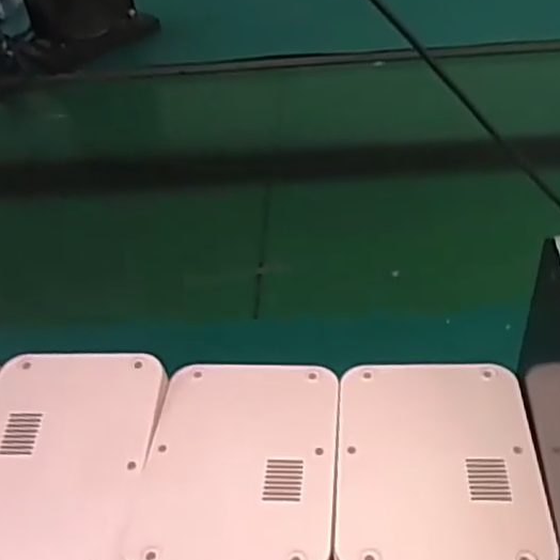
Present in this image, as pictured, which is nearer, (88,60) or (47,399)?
(47,399)

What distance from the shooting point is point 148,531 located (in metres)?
0.345

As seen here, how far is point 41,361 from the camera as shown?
41.7 cm

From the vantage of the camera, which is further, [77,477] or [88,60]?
[88,60]

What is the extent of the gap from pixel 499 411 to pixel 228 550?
0.155 meters

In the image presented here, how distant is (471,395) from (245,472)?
0.128 meters

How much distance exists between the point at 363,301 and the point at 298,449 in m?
0.165

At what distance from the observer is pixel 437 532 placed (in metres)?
0.322

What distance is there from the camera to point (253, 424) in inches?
15.11

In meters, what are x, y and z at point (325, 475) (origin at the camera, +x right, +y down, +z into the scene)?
(0.023, 0.097, 0.354)

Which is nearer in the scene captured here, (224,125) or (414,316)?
(414,316)

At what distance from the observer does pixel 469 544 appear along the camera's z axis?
31.5 centimetres

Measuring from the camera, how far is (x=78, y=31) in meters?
0.831

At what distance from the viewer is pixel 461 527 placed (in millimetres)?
323

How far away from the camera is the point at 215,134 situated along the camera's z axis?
87.6cm

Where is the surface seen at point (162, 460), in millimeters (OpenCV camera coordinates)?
(-61, 94, 375)

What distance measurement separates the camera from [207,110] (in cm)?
87.2

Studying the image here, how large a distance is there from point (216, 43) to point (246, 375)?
578mm

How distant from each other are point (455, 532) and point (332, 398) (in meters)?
0.100

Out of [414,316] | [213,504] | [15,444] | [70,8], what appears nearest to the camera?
[213,504]

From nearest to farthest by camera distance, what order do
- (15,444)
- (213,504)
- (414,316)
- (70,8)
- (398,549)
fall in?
1. (398,549)
2. (213,504)
3. (15,444)
4. (414,316)
5. (70,8)

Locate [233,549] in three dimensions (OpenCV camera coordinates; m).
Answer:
(-0.021, 0.124, 0.331)

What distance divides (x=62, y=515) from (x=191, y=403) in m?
0.086
